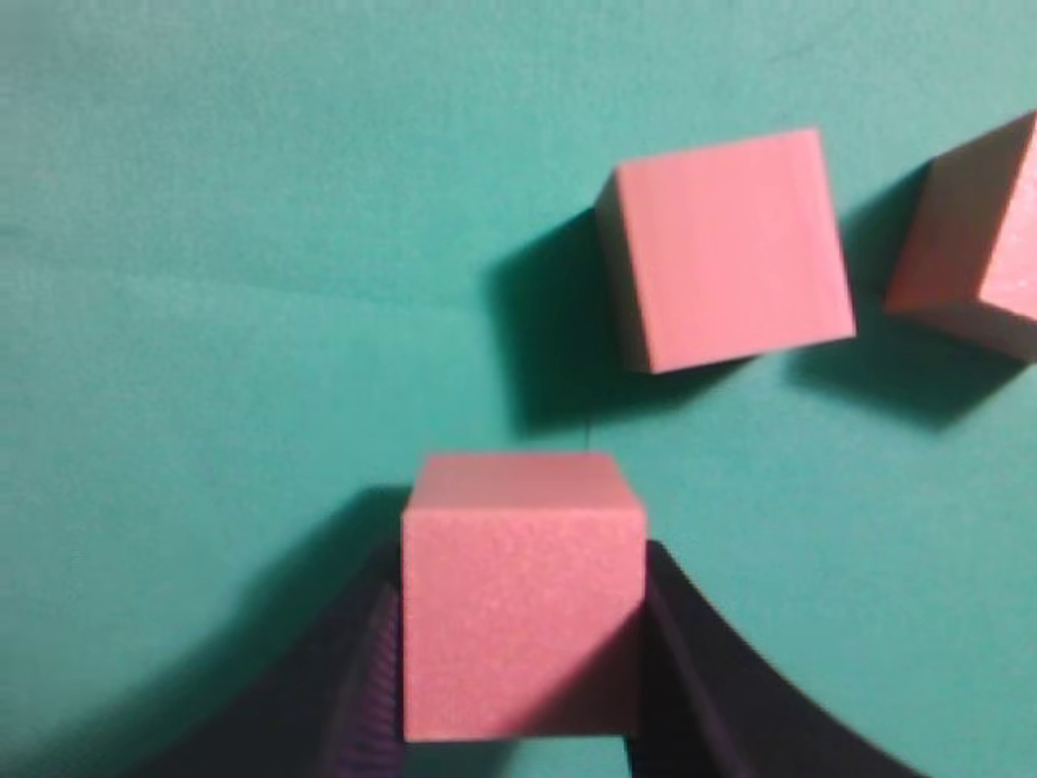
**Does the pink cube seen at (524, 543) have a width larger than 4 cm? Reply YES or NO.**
NO

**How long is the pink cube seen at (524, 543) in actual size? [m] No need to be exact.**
It comes to about 0.04 m.

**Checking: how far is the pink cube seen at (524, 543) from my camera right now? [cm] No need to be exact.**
It's 10 cm away.

